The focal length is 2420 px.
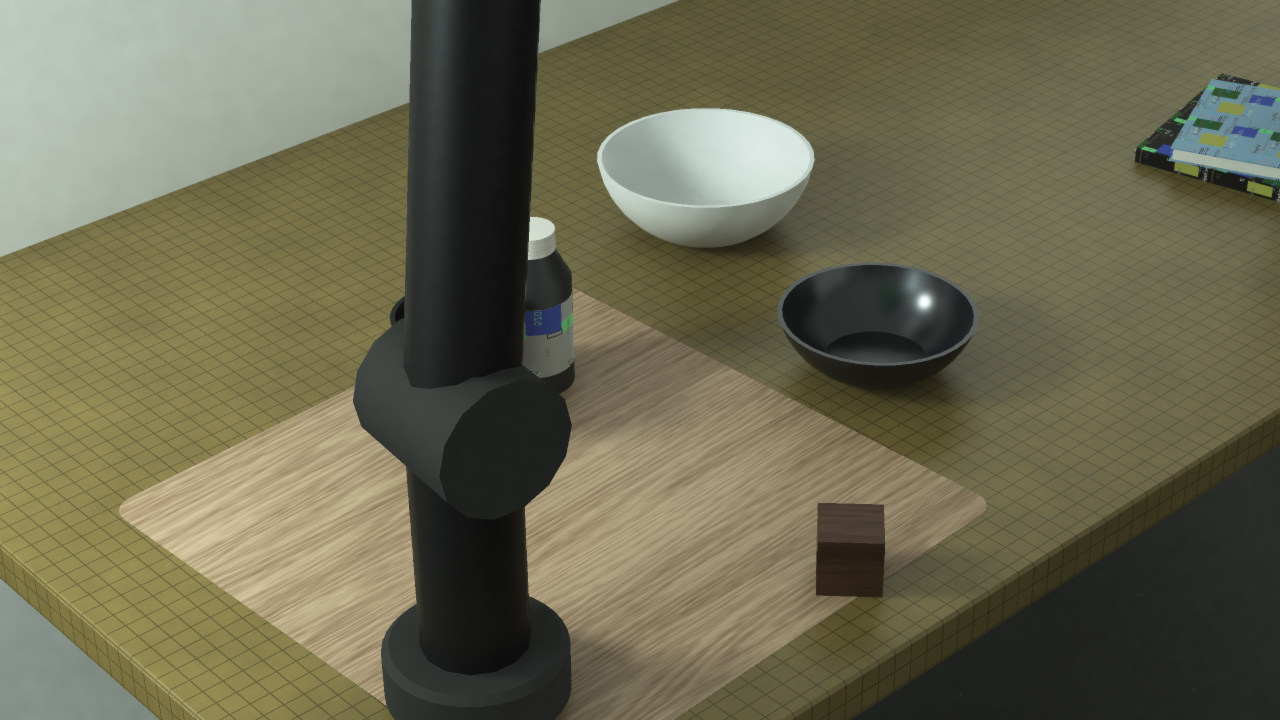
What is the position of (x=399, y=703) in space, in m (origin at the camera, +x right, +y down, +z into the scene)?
(-0.121, 0.173, 1.219)

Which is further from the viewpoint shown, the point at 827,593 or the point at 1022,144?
the point at 1022,144

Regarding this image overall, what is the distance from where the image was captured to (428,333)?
43.92 inches

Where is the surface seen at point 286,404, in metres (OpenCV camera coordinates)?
(-0.218, 0.027, 1.491)

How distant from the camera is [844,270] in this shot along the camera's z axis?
155.0 cm

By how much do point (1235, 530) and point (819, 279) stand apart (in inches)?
42.50

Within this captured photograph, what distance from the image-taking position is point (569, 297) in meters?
1.473

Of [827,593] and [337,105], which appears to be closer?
[827,593]

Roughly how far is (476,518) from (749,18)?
90.2cm

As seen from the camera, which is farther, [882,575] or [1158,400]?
[1158,400]

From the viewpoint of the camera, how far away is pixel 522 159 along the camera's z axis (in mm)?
1083

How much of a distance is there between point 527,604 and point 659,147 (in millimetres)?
566

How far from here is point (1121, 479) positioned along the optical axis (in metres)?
1.412

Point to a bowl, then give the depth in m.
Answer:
(877, 323), 1.550 m

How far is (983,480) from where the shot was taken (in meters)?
1.413

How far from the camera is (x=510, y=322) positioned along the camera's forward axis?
3.672 feet

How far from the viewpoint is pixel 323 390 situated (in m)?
1.504

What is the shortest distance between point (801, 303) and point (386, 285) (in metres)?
0.284
